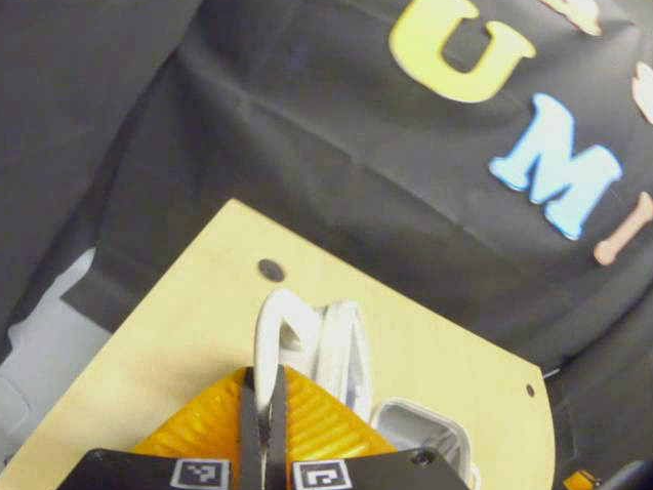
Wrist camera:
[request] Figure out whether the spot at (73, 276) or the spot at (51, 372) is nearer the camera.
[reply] The spot at (51, 372).
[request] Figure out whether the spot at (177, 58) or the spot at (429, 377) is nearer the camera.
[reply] The spot at (429, 377).
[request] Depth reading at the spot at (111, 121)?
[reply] 0.785m.
